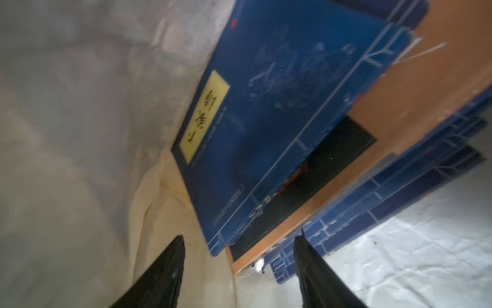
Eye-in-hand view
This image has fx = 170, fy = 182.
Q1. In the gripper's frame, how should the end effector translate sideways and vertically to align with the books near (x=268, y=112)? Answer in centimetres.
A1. 1.9 cm right / 5.7 cm up

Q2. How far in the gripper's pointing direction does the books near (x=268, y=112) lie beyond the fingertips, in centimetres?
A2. ~5.5 cm

